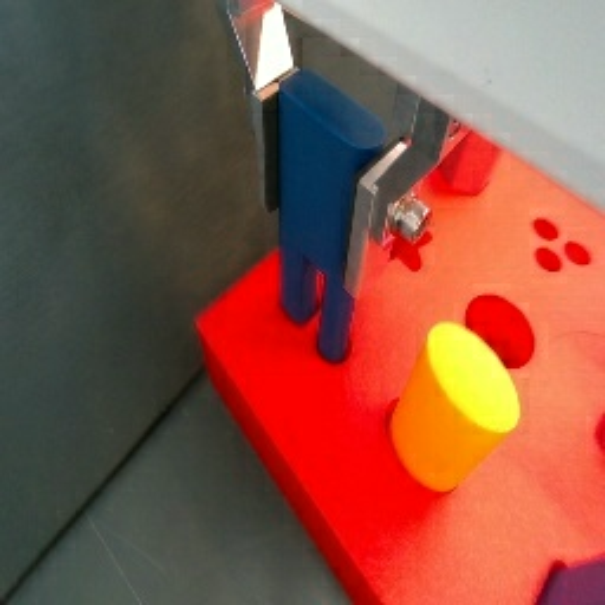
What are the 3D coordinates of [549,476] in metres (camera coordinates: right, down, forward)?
(0.110, 0.056, 0.158)

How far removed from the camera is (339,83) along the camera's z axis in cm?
29.0

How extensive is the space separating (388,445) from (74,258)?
0.167 meters

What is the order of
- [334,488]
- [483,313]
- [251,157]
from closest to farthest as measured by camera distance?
[334,488] < [483,313] < [251,157]

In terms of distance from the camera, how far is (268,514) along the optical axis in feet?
0.641

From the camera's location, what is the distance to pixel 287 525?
7.60 inches

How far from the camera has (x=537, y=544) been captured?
0.146 m

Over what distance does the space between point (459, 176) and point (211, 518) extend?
21.1cm

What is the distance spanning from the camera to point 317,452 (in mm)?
161

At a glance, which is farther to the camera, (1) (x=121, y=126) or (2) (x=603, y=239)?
(2) (x=603, y=239)

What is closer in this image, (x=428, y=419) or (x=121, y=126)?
(x=428, y=419)

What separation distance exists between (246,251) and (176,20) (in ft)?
0.360

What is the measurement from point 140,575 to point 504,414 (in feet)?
0.568

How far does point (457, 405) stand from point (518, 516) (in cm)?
6.6

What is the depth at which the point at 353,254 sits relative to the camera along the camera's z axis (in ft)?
0.411

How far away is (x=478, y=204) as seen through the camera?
234 mm

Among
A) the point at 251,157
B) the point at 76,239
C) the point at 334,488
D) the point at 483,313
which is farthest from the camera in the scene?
the point at 251,157

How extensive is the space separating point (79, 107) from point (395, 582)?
21.9 cm

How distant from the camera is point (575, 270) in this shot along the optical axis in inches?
8.29

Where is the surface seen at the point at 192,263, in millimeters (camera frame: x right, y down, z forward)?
(-62, -19, 223)

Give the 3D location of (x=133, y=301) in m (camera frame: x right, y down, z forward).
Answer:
(-0.089, -0.002, 0.203)

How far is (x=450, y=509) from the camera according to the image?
0.497 feet

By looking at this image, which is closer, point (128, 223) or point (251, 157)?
point (128, 223)
